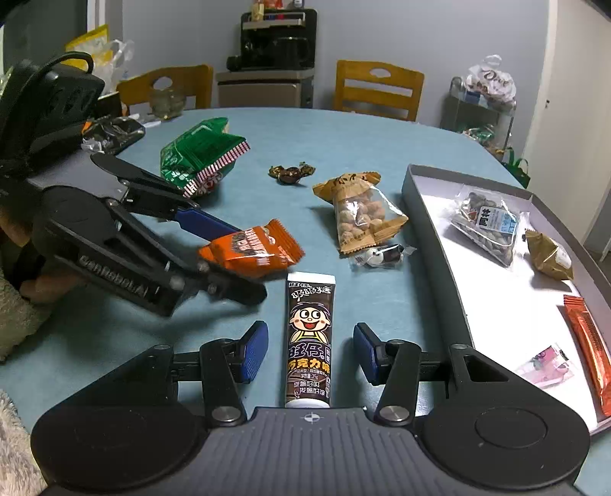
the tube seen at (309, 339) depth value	13.1cm
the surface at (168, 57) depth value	123.6cm
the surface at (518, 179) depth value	126.1cm
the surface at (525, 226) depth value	23.4cm
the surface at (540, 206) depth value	27.2cm
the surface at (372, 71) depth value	115.7cm
